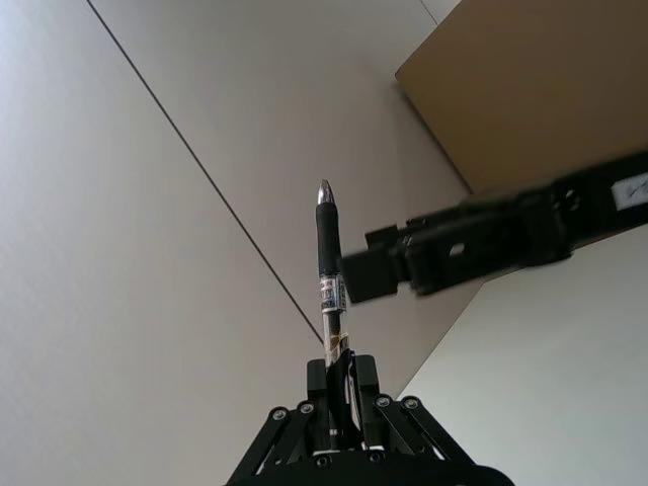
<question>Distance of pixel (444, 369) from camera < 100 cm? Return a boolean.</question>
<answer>true</answer>
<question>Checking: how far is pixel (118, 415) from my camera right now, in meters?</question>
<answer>It's roughly 0.426 m from the lens.</answer>
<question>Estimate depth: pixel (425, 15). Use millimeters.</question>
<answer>Looks like 1120 mm.</answer>
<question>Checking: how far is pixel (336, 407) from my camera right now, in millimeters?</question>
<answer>About 159 mm from the camera.</answer>
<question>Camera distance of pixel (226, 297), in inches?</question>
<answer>Depth: 21.4 in.</answer>
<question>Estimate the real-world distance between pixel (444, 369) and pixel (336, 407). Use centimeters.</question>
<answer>Roughly 50.7 cm in a straight line.</answer>
